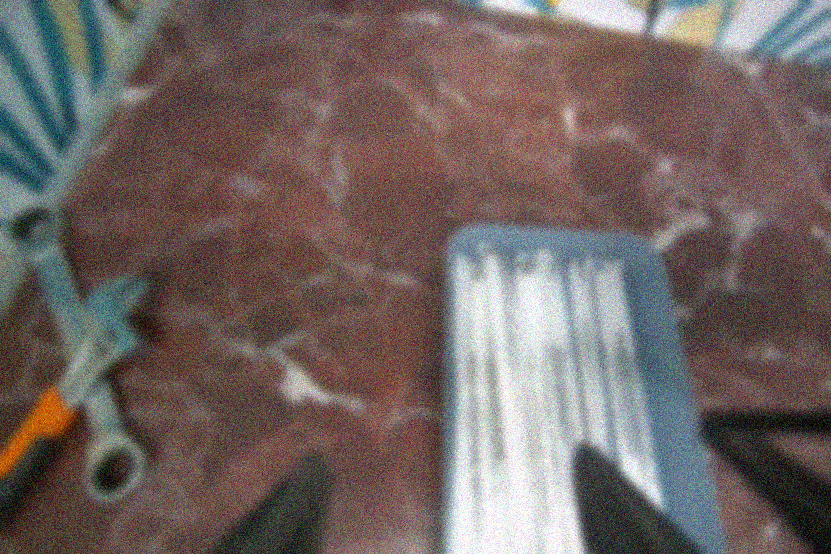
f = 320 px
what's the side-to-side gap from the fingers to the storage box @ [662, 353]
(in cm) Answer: 17.1 centimetres to the right
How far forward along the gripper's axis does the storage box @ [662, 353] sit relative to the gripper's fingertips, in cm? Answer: 14.3 centimetres
